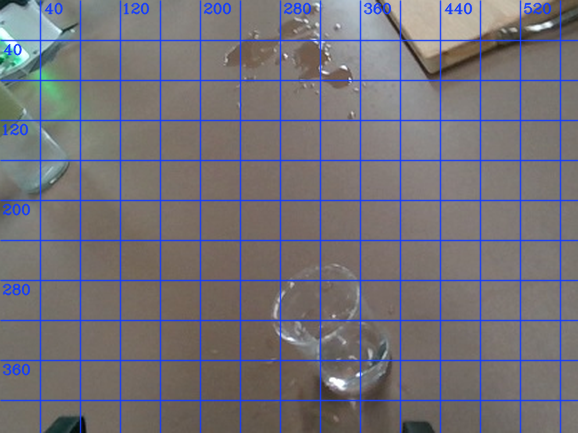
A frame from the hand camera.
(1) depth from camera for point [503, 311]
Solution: 11.3 inches
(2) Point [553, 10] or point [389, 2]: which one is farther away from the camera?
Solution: Point [389, 2]
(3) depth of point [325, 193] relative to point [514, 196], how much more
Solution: 3.2 inches
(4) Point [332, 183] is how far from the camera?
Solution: 16.8 inches
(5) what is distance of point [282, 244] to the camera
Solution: 15.8 inches
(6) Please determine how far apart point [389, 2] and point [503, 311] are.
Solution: 15.5 inches
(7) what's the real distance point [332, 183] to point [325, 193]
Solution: 0.4 inches
